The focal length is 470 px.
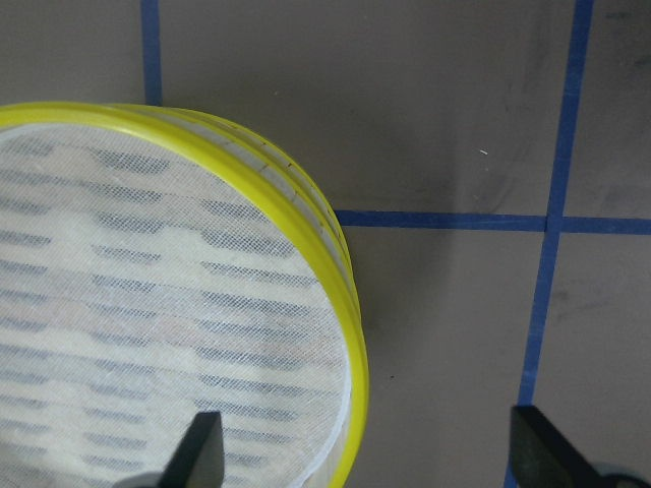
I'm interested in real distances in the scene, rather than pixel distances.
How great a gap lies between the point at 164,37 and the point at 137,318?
0.523ft

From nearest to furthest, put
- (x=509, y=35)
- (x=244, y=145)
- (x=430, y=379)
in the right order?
(x=244, y=145) → (x=509, y=35) → (x=430, y=379)

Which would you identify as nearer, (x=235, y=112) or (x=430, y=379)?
(x=235, y=112)

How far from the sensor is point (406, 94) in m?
0.271

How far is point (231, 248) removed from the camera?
20.4cm

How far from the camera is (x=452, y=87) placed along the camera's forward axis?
27.0 cm

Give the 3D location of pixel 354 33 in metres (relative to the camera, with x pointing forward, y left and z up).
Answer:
(0.264, -0.013, 0.117)

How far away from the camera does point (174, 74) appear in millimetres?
270

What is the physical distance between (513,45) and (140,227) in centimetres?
22.0

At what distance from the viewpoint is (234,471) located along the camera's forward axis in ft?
0.765

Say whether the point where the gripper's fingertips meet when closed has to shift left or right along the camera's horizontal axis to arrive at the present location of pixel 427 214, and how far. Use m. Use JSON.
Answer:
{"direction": "right", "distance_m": 0.048}

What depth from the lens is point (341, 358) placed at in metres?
0.212

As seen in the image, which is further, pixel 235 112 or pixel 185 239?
pixel 235 112

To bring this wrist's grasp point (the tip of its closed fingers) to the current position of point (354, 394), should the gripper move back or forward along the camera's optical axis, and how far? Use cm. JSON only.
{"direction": "forward", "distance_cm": 3.4}

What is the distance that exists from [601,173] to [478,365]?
143 mm

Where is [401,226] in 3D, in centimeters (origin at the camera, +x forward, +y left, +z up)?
(29.1, -4.3, 0.9)

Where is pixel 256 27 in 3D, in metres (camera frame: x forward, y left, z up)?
(0.264, 0.042, 0.120)

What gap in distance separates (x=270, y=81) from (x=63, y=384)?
7.54 inches

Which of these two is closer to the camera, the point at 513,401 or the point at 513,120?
the point at 513,120

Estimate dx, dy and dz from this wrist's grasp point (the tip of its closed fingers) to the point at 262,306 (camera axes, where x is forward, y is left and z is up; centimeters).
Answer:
(5.2, 4.2, 3.1)

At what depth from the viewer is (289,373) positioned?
0.219 metres

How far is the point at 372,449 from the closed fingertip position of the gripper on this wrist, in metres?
0.195

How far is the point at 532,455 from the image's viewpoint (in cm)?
12.9

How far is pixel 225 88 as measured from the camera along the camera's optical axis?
0.893 feet

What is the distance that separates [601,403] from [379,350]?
15.8 centimetres

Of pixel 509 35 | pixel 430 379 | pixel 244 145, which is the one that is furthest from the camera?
pixel 430 379

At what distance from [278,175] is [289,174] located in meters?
0.024
